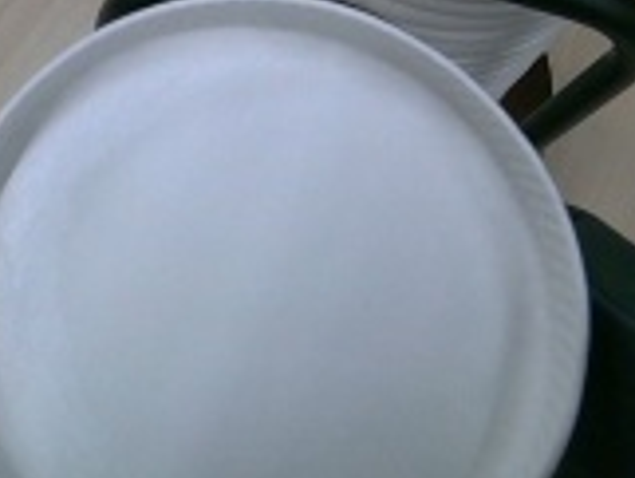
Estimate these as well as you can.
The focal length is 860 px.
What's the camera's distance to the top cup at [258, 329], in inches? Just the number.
3.0
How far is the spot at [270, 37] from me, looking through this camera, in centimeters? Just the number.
8.1
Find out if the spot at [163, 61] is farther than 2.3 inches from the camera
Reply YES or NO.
YES
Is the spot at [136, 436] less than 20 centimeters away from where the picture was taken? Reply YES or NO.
YES
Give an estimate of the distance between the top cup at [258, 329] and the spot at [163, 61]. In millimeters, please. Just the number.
26
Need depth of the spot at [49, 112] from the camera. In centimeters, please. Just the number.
7.7
